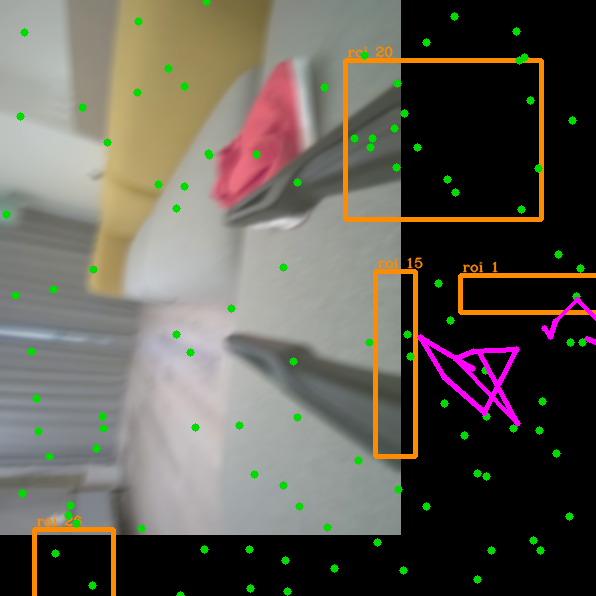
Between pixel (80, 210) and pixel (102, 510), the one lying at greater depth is pixel (80, 210).
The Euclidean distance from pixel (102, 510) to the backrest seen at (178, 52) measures 287.9 centimetres.
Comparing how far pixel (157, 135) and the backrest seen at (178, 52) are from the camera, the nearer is the backrest seen at (178, 52).
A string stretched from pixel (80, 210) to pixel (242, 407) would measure 330.9 centimetres.
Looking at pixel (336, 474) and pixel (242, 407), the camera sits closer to pixel (336, 474).
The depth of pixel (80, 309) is 337.0 centimetres.
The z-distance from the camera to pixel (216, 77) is 81.5 centimetres.
